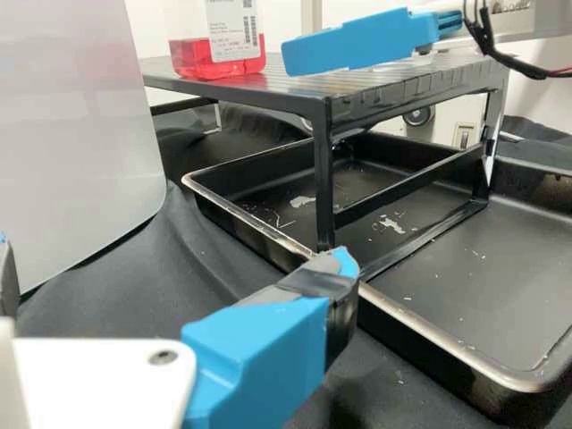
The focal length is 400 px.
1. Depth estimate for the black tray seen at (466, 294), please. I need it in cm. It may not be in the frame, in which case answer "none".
30.8 cm.
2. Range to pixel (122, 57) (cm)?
38.0 cm.
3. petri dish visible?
No.
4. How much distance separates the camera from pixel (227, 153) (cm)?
69.0 cm.
